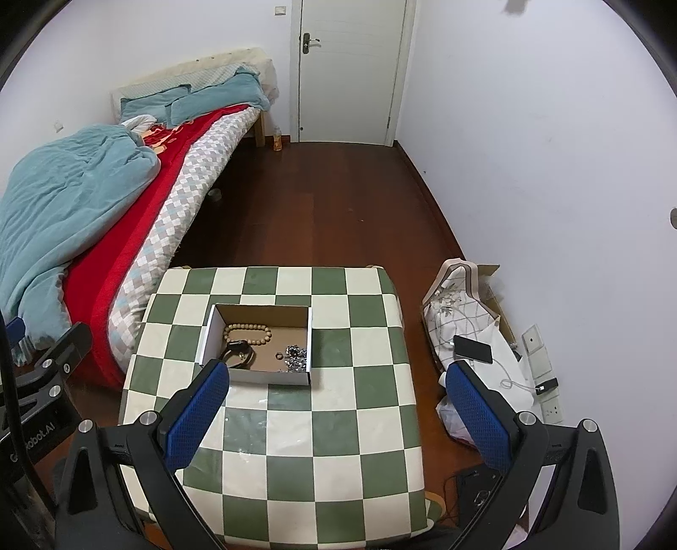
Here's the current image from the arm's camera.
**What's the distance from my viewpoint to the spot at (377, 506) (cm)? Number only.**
31.0

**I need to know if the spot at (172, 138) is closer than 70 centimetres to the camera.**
nope

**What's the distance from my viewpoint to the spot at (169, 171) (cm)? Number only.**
79.8

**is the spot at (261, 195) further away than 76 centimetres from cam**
yep

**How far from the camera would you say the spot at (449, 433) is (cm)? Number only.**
73.8

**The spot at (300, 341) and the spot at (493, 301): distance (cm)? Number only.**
80.2

